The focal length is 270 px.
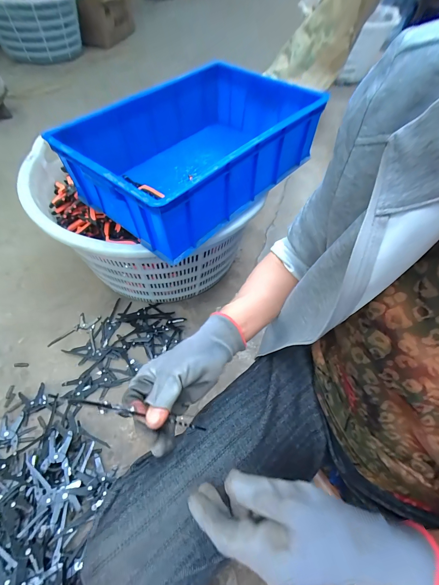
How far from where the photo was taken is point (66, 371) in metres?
0.72

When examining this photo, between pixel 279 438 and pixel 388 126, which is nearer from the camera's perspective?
pixel 388 126

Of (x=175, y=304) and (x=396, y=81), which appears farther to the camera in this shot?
(x=175, y=304)

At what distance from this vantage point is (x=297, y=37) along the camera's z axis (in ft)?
3.86

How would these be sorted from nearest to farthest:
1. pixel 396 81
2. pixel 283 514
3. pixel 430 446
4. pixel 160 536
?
pixel 396 81, pixel 283 514, pixel 430 446, pixel 160 536

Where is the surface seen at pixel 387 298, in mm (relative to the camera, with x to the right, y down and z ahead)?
(131, 5, 213)

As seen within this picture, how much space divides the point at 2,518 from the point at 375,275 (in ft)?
2.48

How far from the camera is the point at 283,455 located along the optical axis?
0.34m

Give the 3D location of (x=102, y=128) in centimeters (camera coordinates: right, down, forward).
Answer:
(-25.3, -35.4, 58.8)

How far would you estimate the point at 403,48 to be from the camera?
0.18 meters

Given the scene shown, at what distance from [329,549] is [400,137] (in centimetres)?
28.6

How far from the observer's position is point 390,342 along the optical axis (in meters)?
0.21

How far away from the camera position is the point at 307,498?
0.21 meters

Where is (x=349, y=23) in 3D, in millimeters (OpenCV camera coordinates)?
(526, -1088, 1099)

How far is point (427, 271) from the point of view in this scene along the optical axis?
18.7cm

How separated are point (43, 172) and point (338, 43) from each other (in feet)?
4.20

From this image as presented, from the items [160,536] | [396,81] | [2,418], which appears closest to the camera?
[396,81]

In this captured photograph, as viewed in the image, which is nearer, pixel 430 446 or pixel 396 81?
pixel 396 81

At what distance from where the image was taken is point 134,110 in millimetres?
589

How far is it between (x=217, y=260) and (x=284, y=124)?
1.136ft

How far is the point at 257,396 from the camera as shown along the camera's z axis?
1.181 ft

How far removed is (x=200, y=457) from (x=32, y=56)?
8.211 feet

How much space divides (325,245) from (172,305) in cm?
60.7
